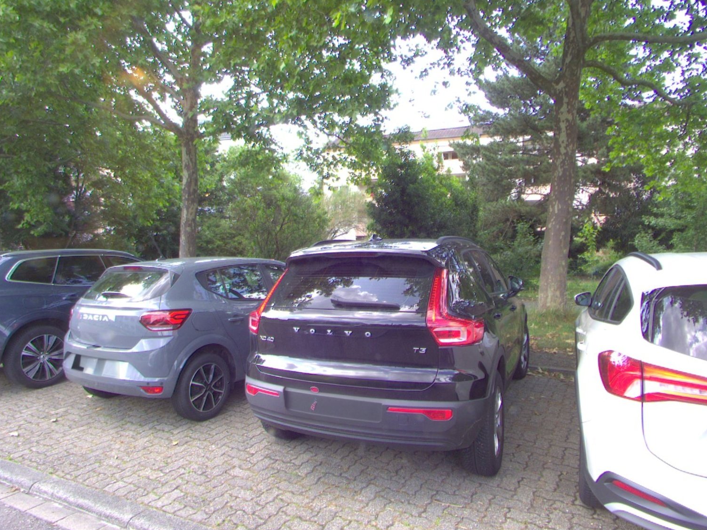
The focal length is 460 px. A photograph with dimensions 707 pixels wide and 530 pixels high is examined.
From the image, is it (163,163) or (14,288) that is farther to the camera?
(163,163)

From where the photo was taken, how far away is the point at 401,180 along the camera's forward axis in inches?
593

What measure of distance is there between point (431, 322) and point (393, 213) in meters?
12.7

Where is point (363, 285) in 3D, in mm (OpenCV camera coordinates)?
(66, 124, 2995)

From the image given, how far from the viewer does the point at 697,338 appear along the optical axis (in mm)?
2049

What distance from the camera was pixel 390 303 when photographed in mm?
2814

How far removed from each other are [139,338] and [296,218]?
16.4 meters

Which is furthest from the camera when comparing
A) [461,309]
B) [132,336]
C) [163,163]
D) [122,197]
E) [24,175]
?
[122,197]

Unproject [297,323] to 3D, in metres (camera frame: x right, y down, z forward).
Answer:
(-0.38, 0.38, 3.10)

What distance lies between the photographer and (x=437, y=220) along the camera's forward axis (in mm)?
16003

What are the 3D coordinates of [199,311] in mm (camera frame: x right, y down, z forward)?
(-1444, 420, 4310)

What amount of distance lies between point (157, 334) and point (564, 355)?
212 inches

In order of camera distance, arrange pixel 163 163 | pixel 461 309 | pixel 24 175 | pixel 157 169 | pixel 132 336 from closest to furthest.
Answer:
pixel 461 309 < pixel 132 336 < pixel 24 175 < pixel 163 163 < pixel 157 169

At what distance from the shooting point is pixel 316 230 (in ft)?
72.7

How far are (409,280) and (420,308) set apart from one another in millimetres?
255

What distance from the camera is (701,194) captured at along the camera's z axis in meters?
14.5

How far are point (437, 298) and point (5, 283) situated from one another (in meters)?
5.26

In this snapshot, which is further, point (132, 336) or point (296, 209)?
point (296, 209)

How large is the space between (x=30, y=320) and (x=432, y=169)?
1370 cm

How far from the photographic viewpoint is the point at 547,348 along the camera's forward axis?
6.90 metres

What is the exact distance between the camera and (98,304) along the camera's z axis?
427 cm

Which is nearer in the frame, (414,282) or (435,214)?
(414,282)

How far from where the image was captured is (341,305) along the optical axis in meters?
2.93
